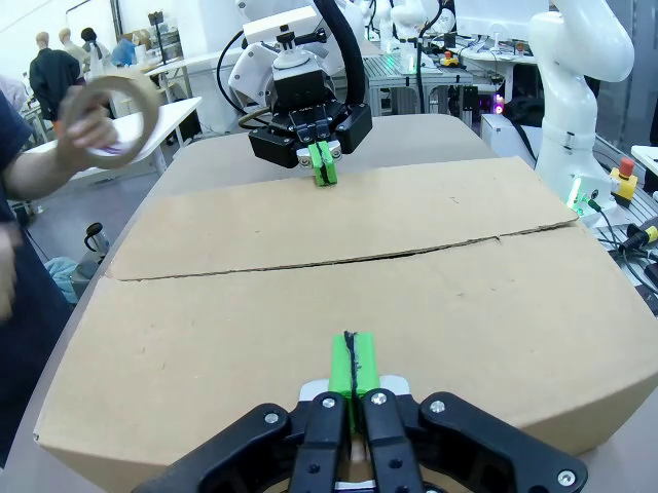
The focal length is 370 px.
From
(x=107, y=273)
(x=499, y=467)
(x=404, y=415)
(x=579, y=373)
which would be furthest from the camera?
(x=107, y=273)

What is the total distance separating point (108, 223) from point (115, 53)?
103.95 inches

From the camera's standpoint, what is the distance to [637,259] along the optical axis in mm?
516

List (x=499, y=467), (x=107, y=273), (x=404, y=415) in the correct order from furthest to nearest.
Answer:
(x=107, y=273) > (x=404, y=415) > (x=499, y=467)

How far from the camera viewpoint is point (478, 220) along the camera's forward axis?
24.4cm

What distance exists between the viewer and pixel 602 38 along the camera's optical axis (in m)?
0.39

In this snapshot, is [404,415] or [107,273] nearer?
[404,415]

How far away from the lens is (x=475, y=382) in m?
0.14

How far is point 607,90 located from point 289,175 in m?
3.87

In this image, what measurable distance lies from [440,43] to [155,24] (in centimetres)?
336.4

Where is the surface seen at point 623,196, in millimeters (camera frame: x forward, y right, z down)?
(647, 672, -124)

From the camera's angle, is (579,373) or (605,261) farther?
(605,261)

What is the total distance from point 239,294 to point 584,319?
194mm

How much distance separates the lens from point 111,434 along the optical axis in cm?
13.7

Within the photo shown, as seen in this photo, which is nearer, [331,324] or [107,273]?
[331,324]

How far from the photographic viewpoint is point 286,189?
0.31 m

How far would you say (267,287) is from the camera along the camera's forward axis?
0.21m

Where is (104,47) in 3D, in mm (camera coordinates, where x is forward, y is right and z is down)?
(3704, -2914, -2659)

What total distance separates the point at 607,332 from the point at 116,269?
0.32 meters

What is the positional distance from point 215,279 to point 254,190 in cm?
11.5

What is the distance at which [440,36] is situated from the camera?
2387 millimetres

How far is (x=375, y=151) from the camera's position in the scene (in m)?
0.61

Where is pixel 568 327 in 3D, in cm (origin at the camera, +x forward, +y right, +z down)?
(15.9, 12.3, 3.9)
